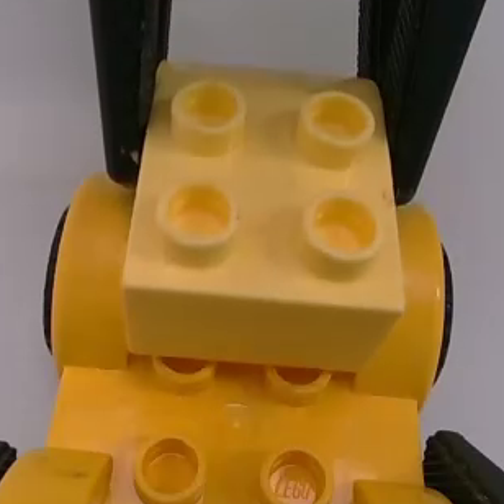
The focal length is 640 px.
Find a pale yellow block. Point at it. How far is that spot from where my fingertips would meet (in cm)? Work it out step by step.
Where the fingertips would meet: at (218, 475), depth: about 9.5 cm
Pale yellow block: at (264, 323), depth: about 7.5 cm
Ahead = object depth - fingertip depth = 7.5 - 9.5 = -2.0 cm
Right of the fingertips: about 0.5 cm
Down from the fingertips: about -2.5 cm
Total distance = sqrt(ahead^2 + right^2 + down^2) = sqrt((-2.0)^2 + 0.5^2 + (-2.5)^2) = 3.2 cm
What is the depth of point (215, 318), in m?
0.075
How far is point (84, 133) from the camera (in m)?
0.147
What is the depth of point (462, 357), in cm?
11.9
